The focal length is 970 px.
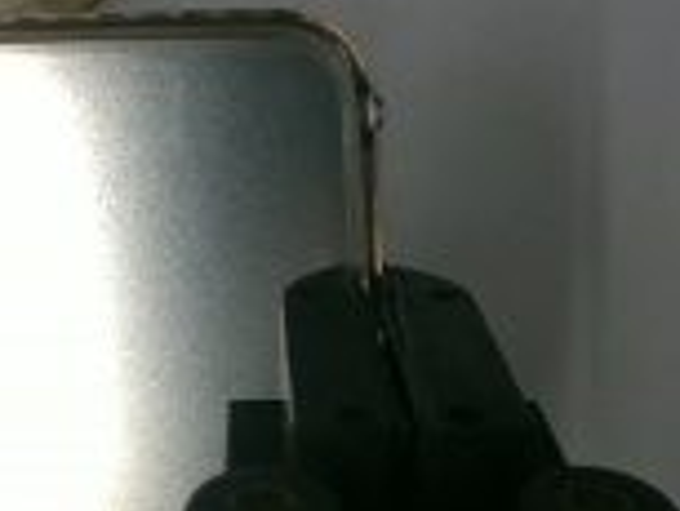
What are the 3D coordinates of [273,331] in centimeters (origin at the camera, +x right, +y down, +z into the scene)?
(-0.8, 0.9, 10.9)

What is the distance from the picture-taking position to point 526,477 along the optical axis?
76mm

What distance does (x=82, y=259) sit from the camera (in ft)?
0.366

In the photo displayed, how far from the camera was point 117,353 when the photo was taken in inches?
4.46

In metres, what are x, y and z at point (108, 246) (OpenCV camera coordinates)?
(-0.027, -0.001, 0.111)

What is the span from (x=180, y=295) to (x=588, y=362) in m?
0.067

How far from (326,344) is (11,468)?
0.052 metres

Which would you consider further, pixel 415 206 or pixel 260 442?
pixel 415 206

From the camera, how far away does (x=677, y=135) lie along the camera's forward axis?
0.146m

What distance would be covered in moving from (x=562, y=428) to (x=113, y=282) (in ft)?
0.240

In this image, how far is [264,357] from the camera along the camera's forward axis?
0.110 meters

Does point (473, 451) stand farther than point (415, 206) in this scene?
No

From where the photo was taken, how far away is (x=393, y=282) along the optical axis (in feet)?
0.339

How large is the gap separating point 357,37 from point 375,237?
0.215 ft

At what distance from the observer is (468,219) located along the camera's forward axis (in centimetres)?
15.5

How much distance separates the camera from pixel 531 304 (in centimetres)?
15.0

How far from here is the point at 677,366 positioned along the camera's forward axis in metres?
0.142

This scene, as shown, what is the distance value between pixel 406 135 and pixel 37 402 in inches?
2.96

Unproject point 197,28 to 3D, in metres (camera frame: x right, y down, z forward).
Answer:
(-0.015, -0.024, 0.103)

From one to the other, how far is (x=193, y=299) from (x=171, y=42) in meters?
0.029
